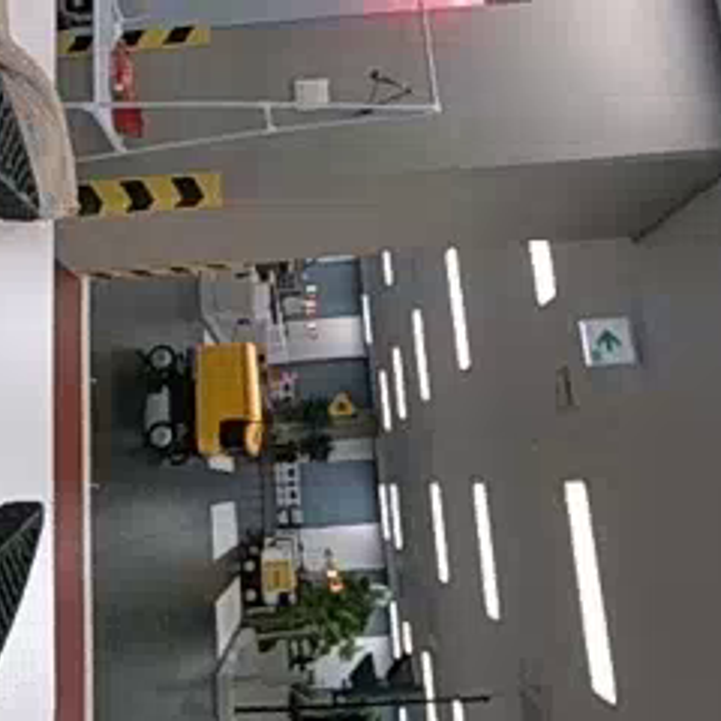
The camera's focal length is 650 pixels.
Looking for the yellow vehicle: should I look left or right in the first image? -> Left
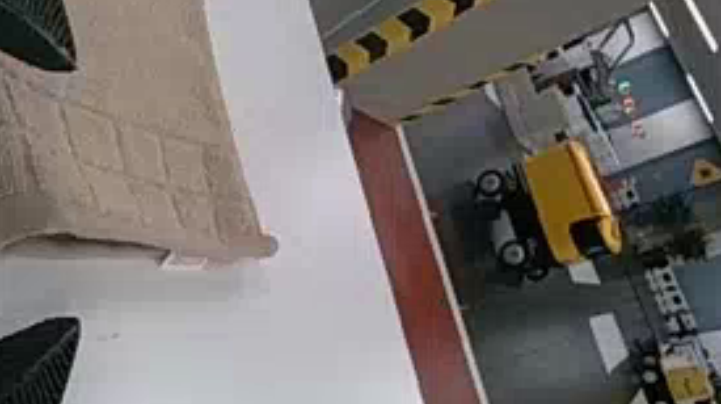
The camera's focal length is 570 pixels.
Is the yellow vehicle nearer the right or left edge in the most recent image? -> Right
